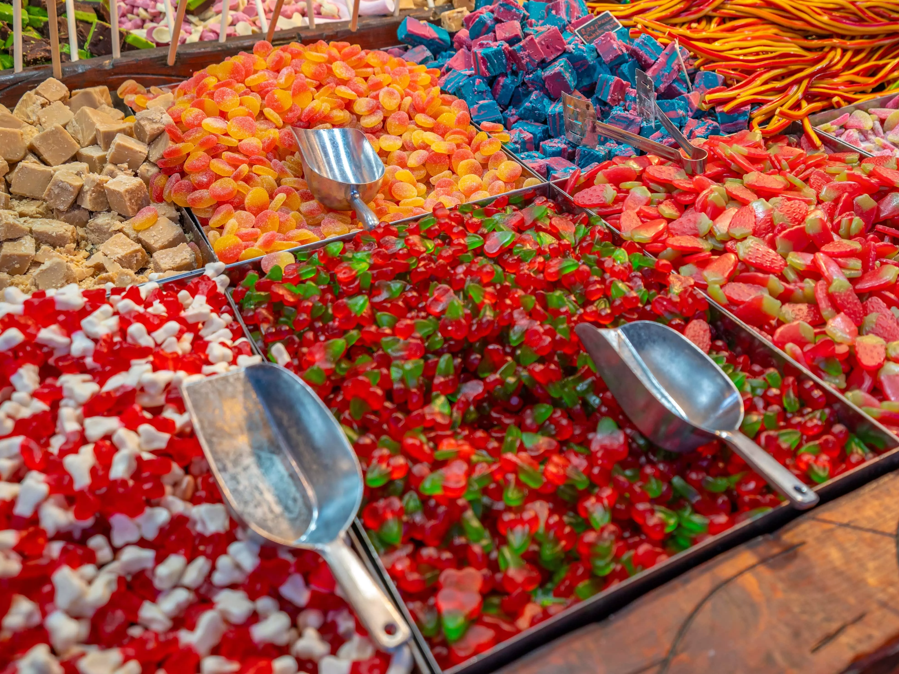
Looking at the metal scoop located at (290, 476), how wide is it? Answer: 8.6 cm
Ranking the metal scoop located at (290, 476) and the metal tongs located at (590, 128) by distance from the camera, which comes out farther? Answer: My answer is the metal tongs.
